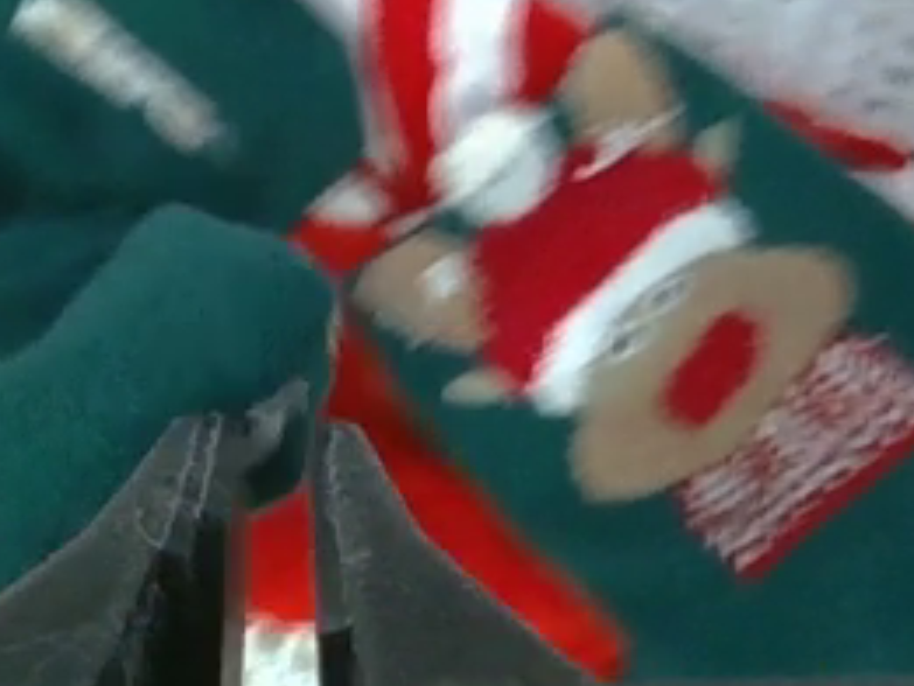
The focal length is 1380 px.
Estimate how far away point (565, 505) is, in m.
0.23
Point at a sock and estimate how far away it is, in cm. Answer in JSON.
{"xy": [709, 372], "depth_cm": 22.5}
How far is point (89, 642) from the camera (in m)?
0.08
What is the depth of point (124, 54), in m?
0.24
